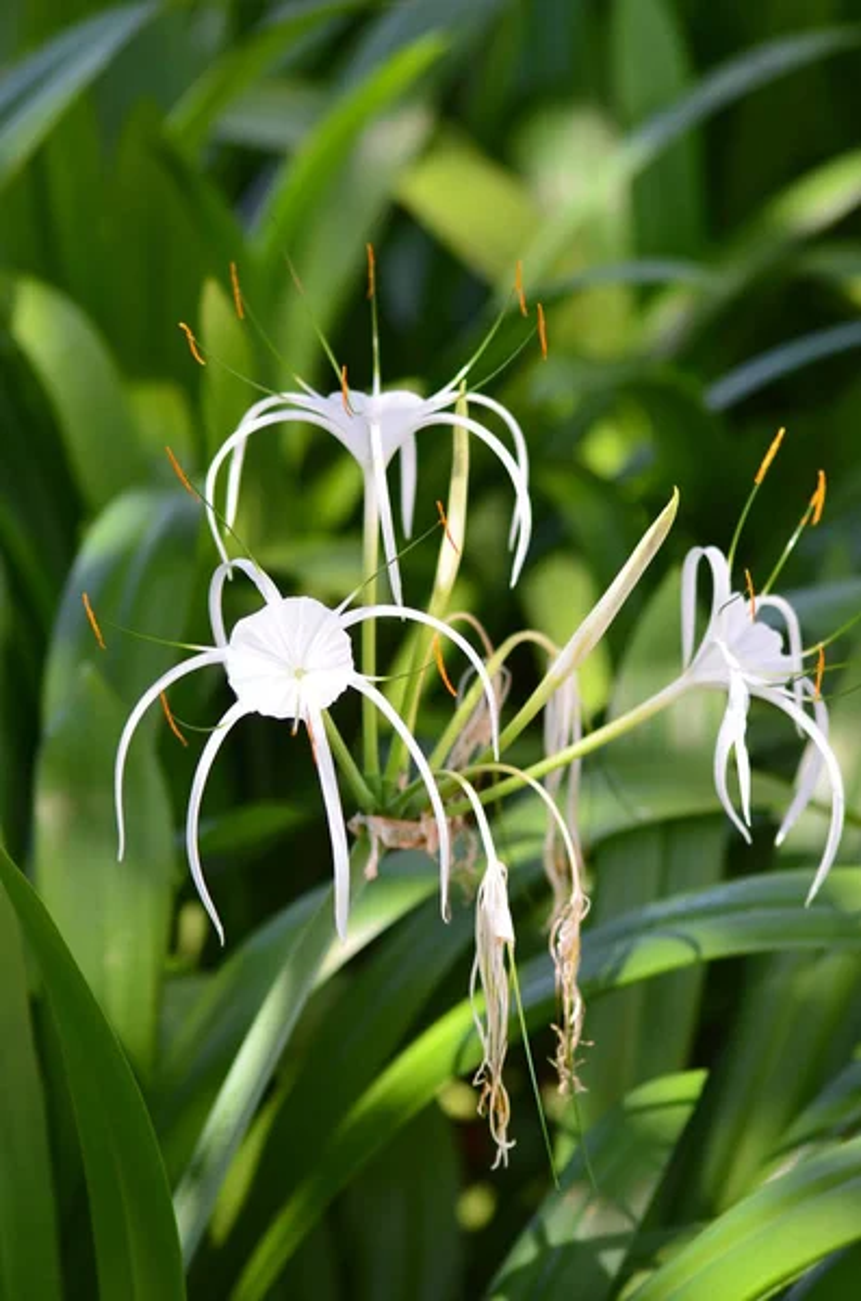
Q1. how far apart the white spider lily flower near 493,983 and the spot at 81,913
A1. 320 mm

Q2. Estimate the distance from the camera to the green stem near 439,586.
A2. 876 mm

Q3. What's the distance from my viewpoint to the thick green stalk near 369,625?
A3. 872 mm

Q4. what depth is the flower center cup near 289,658 at
A4. 789 mm

Q5. Which is nearer in depth, the spot at 81,781 or the white spider lily flower near 493,983?
A5. The white spider lily flower near 493,983

Q6. Report the depth value at the spot at 198,1044.
A6. 1132 mm

